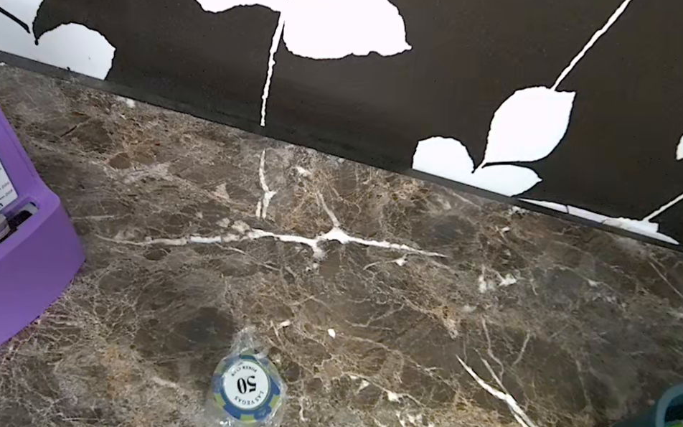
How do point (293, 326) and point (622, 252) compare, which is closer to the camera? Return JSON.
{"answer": "point (293, 326)"}
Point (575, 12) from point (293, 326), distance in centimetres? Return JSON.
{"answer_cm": 30.9}
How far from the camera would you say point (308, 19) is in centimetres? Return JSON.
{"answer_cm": 40.5}
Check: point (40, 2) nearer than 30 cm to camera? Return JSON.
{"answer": false}
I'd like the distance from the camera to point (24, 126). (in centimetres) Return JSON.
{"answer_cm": 36.6}
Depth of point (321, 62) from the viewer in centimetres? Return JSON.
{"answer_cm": 43.3}
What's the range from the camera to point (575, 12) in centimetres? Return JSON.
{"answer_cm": 40.0}
